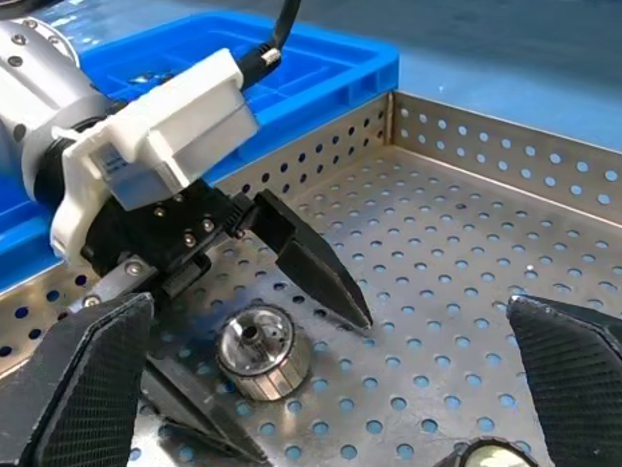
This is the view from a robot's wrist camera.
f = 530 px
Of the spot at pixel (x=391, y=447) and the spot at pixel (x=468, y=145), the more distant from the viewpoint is the spot at pixel (x=468, y=145).
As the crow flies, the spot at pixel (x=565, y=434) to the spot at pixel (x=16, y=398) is 8.1 cm.
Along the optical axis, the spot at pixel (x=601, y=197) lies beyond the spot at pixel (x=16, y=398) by 23.6 cm.
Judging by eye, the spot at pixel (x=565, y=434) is 8.5 cm from the camera.
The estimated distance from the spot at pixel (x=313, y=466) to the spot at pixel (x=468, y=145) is 22.8 cm.
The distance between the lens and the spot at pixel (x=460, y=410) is 20.8 cm.
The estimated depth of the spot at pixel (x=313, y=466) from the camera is 19.3 cm.
